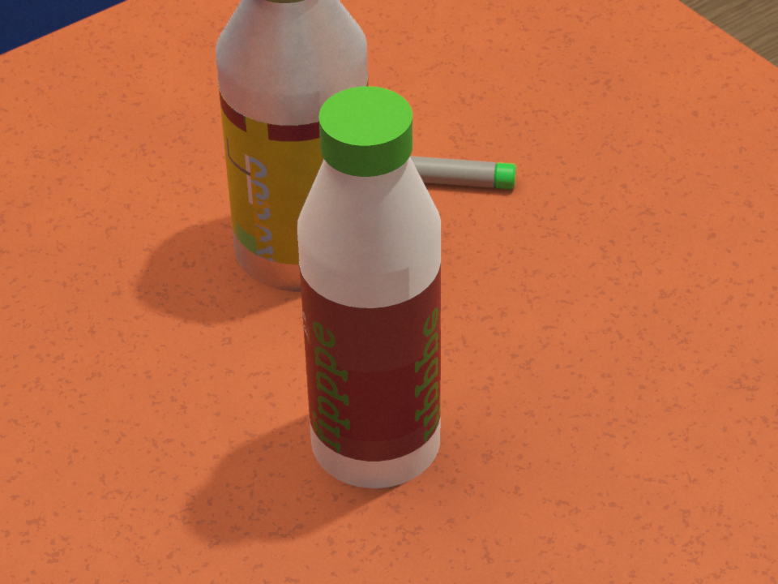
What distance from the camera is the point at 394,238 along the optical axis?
64.9 centimetres

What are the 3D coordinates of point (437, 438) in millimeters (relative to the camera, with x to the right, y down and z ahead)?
(18, 54, 734)

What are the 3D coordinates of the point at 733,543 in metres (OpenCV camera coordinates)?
(0.123, 0.089, 0.707)

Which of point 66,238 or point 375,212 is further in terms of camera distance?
point 66,238

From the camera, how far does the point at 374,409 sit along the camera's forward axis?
698mm

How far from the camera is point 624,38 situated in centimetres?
91.9

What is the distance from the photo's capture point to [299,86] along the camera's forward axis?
0.732 metres

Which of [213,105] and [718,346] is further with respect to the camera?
[213,105]

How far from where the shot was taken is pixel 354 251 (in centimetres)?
65.0

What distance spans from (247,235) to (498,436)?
0.436 ft

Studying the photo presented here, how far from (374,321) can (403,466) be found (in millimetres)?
78

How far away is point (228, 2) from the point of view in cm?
94.4

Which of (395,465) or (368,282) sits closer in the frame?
(368,282)

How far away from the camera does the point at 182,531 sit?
0.715 metres

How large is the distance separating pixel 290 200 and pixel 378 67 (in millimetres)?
157

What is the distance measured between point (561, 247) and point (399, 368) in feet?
0.508

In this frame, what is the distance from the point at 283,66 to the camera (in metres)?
0.729
